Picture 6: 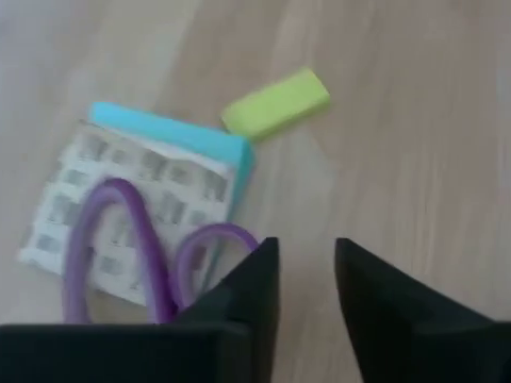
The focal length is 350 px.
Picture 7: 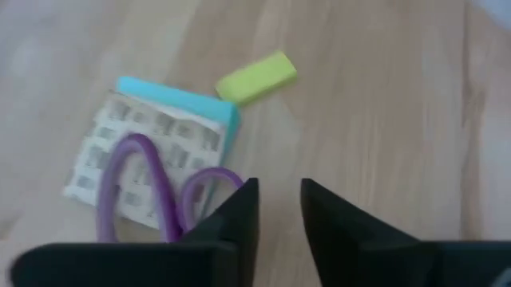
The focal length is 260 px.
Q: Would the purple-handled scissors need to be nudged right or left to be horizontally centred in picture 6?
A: right
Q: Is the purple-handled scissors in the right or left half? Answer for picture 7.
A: left
